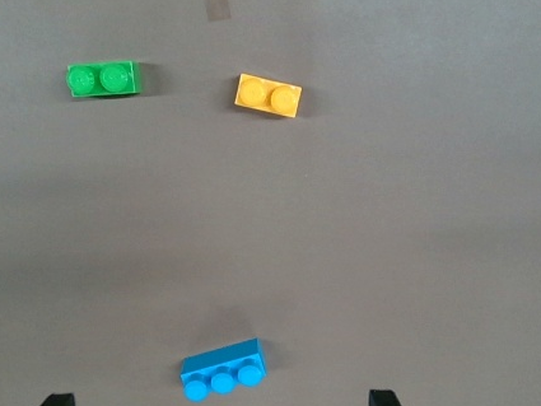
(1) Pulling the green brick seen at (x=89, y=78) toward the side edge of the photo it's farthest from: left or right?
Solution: Right.
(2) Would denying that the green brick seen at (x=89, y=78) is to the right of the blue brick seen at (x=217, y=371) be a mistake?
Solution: No.
